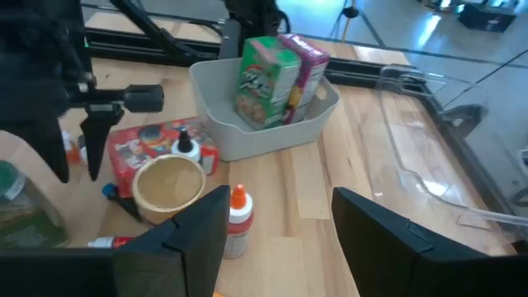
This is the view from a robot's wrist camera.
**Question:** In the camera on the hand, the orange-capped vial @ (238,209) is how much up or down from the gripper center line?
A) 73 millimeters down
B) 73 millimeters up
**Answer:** A) 73 millimeters down

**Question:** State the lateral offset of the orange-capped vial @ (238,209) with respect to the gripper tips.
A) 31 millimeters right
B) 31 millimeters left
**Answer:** B) 31 millimeters left

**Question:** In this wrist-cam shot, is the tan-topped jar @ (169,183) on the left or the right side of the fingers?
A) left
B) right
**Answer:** A) left

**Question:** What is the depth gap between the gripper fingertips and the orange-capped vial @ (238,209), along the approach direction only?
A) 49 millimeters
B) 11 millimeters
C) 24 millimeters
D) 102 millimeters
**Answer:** D) 102 millimeters

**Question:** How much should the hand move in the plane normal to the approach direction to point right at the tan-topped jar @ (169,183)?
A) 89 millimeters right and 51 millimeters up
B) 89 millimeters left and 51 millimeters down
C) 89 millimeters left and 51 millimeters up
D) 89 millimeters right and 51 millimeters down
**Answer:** B) 89 millimeters left and 51 millimeters down

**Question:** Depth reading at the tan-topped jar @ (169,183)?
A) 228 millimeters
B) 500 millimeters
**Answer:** A) 228 millimeters

